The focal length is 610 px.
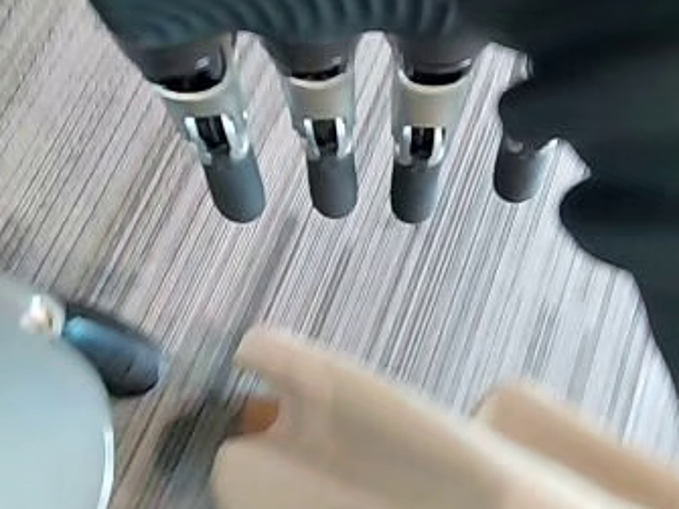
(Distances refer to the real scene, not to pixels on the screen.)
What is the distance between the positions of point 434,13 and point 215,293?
53.5 cm

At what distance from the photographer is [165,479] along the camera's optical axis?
58.6 cm

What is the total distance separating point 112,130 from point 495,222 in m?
0.434

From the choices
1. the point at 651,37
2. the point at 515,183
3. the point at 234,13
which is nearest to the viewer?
the point at 651,37

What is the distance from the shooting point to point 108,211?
1.862 ft

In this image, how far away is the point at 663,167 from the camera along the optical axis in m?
0.062

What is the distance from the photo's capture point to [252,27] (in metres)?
0.098

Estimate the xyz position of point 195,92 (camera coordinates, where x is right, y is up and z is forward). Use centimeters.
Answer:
(-3.0, 3.4, 13.0)

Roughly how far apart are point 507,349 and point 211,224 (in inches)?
15.13

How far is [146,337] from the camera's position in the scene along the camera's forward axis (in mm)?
567

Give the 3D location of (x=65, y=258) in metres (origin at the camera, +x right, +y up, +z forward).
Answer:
(-0.243, -0.004, 0.554)

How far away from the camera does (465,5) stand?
0.071 meters

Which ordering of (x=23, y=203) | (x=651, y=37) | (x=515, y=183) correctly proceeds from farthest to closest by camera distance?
1. (x=23, y=203)
2. (x=515, y=183)
3. (x=651, y=37)

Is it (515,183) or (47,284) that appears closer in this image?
(515,183)

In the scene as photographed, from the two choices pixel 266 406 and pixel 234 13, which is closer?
pixel 234 13

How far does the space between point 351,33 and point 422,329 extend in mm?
615

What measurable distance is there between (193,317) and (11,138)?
0.728ft

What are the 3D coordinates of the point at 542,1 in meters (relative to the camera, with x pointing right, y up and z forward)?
(0.021, 0.026, 0.062)

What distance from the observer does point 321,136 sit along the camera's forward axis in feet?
0.537

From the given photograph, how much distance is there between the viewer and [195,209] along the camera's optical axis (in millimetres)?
597

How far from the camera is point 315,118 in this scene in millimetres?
156

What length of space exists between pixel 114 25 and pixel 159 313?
0.514 m
